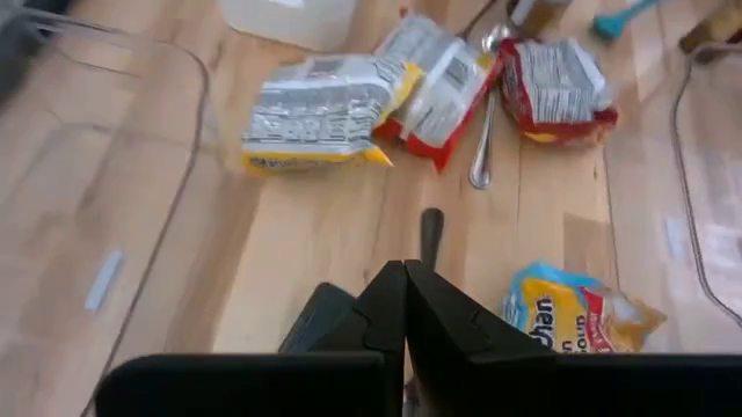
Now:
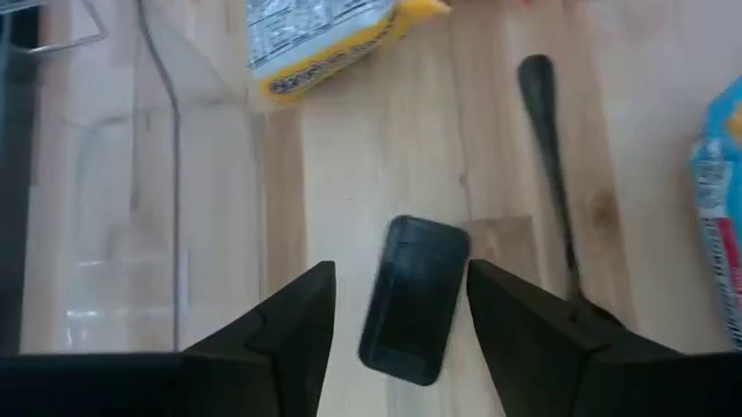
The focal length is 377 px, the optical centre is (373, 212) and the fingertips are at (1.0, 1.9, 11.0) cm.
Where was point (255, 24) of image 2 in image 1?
[258, 114]
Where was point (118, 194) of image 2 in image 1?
[70, 189]
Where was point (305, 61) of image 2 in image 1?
[288, 155]
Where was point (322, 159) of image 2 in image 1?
[269, 224]
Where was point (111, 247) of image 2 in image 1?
[40, 233]
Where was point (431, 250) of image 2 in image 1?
[338, 308]
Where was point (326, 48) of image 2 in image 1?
[307, 153]
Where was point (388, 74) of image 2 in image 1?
[338, 183]
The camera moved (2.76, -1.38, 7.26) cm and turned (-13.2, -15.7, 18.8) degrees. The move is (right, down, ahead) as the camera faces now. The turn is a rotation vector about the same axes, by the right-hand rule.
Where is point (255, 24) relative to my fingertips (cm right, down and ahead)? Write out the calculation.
Match in image 1: (258, 114)
Lens distortion: small
Without the rotation = (258, 114) rotated by (13.2, 15.7, -18.8) degrees = (319, 52)
Disparity in x = 319 - 255 = 64 px
Pixels from centre = 319 - 373 = -54 px
Depth = (focal length * move right - pixels from centre * move ahead) / disparity = (377 * 2.76 - (-54) * 7.26) / 64 = (1040.52 - (-392.04)) / 64 = 1432.56 / 64 = 22.4 cm
Right of the camera = (x - centre x) * depth / focal length = (255 - 373) * 22.4 / 377 = -7.0 cm
Down from the camera = (y - centre y) * depth / focal length = (24 - 212) * 22.4 / 377 = -11.2 cm
Offset = (right, down, depth) - fingertips = (-7.0, -11.2, 22.4) - (1.0, 1.9, 11.0) = (-8.0, -13.1, 11.4) cm
Between the fingers? no
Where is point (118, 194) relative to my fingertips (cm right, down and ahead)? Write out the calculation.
Match in image 1: (70, 189)
Lens distortion: small
Without the rotation = (70, 189) rotated by (13.2, 15.7, -18.8) degrees = (203, 182)
Disparity in x = 203 - 118 = 85 px
Pixels from centre = 203 - 373 = -170 px
Depth = (focal length * move right - pixels from centre * move ahead) / disparity = (377 * 2.76 - (-170) * 7.26) / 85 = (1040.52 - (-1234.2)) / 85 = 2274.72 / 85 = 26.8 cm
Right of the camera = (x - centre x) * depth / focal length = (118 - 373) * 26.8 / 377 = -18.1 cm
Down from the camera = (y - centre y) * depth / focal length = (194 - 212) * 26.8 / 377 = -1.3 cm
Offset = (right, down, depth) - fingertips = (-18.1, -1.3, 26.8) - (1.0, 1.9, 11.0) = (-19.1, -3.2, 15.8) cm
Between the fingers? no
